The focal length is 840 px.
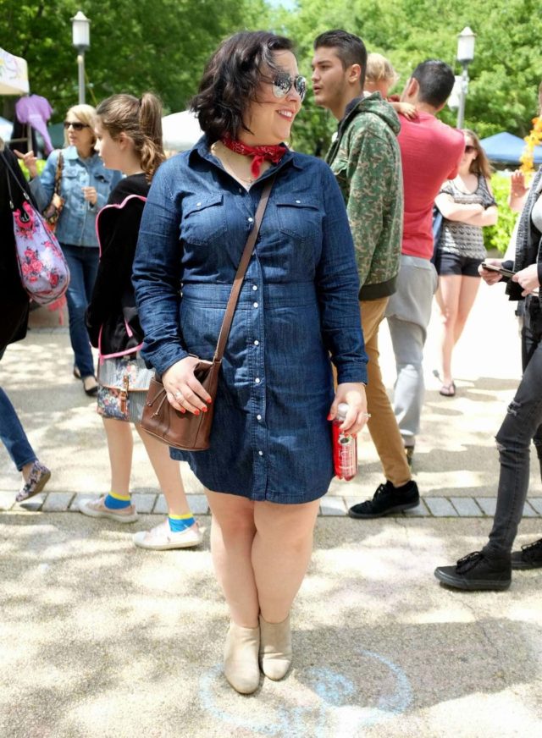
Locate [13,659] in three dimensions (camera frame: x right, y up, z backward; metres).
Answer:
(-0.89, -1.01, -2.93)

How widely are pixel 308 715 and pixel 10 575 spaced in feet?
5.07

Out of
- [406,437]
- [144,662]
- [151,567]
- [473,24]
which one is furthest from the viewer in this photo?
[473,24]

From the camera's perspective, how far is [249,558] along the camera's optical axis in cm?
280

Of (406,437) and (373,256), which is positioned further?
(406,437)

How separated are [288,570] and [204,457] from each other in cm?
48

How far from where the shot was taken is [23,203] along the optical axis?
3768mm

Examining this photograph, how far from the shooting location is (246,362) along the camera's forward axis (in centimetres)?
246

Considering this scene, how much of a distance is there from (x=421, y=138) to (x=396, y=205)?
791 mm

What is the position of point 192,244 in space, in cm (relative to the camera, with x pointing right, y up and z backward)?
(-23, 36, -244)

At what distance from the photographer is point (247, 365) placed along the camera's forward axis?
2.46 m

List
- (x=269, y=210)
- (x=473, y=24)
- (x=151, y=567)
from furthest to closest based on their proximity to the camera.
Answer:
(x=473, y=24) > (x=151, y=567) > (x=269, y=210)

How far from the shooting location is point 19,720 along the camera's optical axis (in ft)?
8.55

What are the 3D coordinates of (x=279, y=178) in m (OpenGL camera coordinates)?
(0.03, 0.57, -2.49)

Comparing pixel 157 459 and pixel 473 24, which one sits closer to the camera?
pixel 157 459

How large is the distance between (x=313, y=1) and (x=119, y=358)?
153 feet

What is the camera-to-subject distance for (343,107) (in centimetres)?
389

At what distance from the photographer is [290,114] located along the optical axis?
248 centimetres

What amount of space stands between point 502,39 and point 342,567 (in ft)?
104

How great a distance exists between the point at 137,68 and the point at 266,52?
27.1 metres

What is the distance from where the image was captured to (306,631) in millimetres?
3150

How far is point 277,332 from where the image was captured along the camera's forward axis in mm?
2457

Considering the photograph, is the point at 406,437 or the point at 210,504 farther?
the point at 406,437
